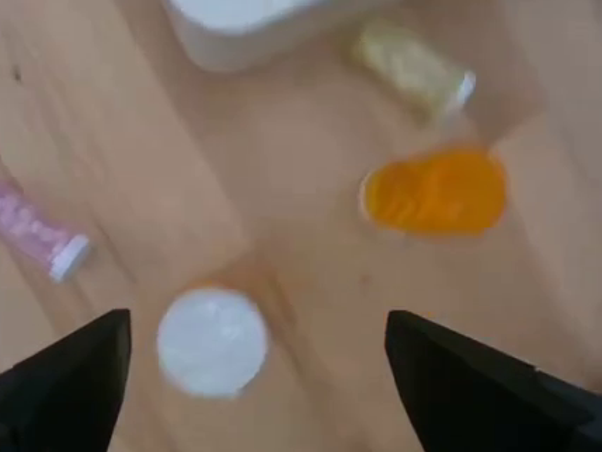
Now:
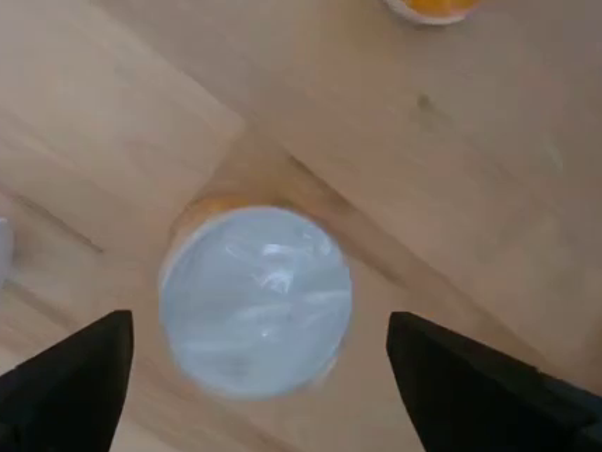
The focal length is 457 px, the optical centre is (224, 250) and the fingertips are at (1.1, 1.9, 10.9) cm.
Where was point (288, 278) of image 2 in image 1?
[235, 334]
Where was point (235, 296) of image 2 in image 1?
[205, 332]
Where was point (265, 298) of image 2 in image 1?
[220, 339]
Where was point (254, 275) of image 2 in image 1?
[218, 326]
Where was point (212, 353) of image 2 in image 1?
[184, 360]
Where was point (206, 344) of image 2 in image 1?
[181, 352]
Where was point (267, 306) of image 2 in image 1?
[220, 344]
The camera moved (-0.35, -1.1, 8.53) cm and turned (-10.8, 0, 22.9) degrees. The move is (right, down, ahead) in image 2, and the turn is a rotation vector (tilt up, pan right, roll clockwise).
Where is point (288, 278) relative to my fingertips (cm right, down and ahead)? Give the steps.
In image 1: (235, 334)
Lens distortion: small
Corrected for the turn = (235, 334) rotated by (10.8, 0, -22.9) degrees = (249, 238)
Shift in y = 238 - 278 = -40 px
Pixels from centre = 238 - 250 = -12 px
Depth = (focal length · move down - pixels from centre · move ahead) / shift = (457 · (-1.1) - (-12) · 8.53) / (-40) = (-502.7 - (-102.36)) / (-40) = -400.34 / (-40) = 10.0 cm
Right of the camera = (x - centre x) · depth / focal length = (288 - 224) · 10.0 / 457 = 1.4 cm
Down from the camera = (y - centre y) · depth / focal length = (278 - 250) · 10.0 / 457 = 0.6 cm
Offset = (right, down, depth) - fingertips = (1.4, 0.6, 10.0) - (1.1, 1.9, 10.9) = (0.3, -1.3, -0.9) cm
Between the fingers? maybe
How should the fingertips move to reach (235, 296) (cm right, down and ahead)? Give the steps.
In image 1: (205, 332)
Lens distortion: small
Corrected for the turn = (205, 332) rotated by (10.8, 0, -22.9) degrees = (221, 248)
Shift in y = 248 - 296 = -48 px
Pixels from centre = 248 - 250 = -2 px
Depth = (focal length · move down - pixels from centre · move ahead) / shift = (457 · (-1.1) - (-2) · 8.53) / (-48) = (-502.7 - (-17.06)) / (-48) = -485.64 / (-48) = 10.1 cm
Right of the camera = (x - centre x) · depth / focal length = (235 - 224) · 10.1 / 457 = 0.2 cm
Down from the camera = (y - centre y) · depth / focal length = (296 - 250) · 10.1 / 457 = 1.0 cm
Offset = (right, down, depth) - fingertips = (0.2, 1.0, 10.1) - (1.1, 1.9, 10.9) = (-0.9, -0.9, -0.8) cm
Between the fingers? maybe
